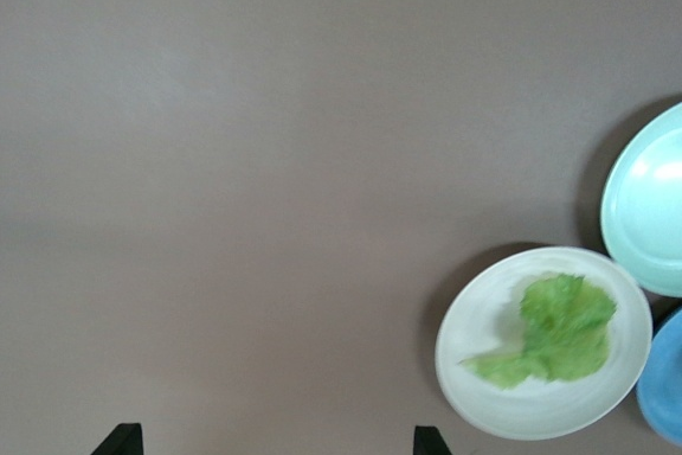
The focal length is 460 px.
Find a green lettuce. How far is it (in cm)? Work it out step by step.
Pixel: (565, 311)
Edge pixels: (513, 387), (597, 288)
Size in the image = sqrt((597 - 513)^2 + (387 - 288)^2) = 130 px
True size: about 13.8 cm
Depth = focal length * true size / size in the image = 460 * 13.8 / 130 = 48.8 cm
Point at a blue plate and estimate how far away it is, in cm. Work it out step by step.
Pixel: (641, 207)
Edge pixels: (641, 130), (641, 284)
Size in the image = 284 - 130 = 154 px
True size: about 15.5 cm
Depth = focal length * true size / size in the image = 460 * 15.5 / 154 = 46.3 cm
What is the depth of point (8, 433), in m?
0.585
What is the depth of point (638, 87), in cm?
43.9
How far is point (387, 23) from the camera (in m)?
0.434
